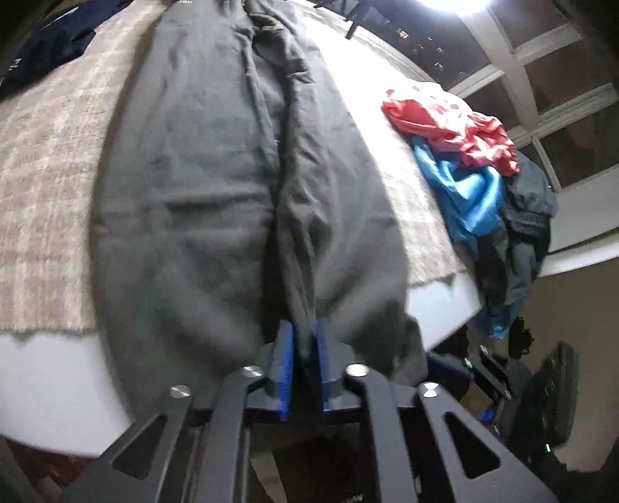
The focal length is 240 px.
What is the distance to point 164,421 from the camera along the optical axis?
0.052 m

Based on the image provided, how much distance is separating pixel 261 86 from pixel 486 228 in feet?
1.040

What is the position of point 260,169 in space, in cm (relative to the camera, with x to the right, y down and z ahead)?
(-2.9, -5.7, 14.0)

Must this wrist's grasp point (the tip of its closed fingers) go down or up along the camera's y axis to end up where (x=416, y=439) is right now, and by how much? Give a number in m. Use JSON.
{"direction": "down", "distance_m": 0.021}

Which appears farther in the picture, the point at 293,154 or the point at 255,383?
the point at 293,154

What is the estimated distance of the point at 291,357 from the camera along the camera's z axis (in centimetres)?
9.2

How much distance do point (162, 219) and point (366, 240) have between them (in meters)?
0.127

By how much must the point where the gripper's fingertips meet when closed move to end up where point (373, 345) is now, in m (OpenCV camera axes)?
(0.043, 0.020, 0.009)

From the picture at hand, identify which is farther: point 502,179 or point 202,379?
point 502,179

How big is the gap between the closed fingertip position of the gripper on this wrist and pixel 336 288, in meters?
0.026

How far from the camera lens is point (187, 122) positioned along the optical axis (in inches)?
4.60

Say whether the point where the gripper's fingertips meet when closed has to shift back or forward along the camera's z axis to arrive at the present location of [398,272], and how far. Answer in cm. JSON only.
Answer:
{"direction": "forward", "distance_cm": 3.3}

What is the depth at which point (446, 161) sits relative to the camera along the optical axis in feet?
0.847

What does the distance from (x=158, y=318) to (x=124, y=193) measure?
0.214ft

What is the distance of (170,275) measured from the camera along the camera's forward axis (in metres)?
0.100

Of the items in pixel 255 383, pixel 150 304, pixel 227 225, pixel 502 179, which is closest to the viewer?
pixel 255 383

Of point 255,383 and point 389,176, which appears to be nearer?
point 255,383

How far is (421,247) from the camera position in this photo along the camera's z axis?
0.207 metres

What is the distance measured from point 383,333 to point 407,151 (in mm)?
218

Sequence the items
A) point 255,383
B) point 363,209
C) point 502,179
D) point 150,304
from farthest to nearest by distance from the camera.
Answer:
point 502,179 → point 363,209 → point 150,304 → point 255,383

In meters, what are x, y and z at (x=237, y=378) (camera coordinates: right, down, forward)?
(-0.024, 0.041, 0.073)

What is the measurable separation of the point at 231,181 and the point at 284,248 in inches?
1.97

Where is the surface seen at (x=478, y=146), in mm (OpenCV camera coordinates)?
(261, -170, 257)

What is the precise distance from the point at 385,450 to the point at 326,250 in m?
0.109

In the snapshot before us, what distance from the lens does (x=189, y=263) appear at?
0.348 feet

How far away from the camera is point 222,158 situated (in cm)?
12.6

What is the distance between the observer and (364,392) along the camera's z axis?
6.8cm
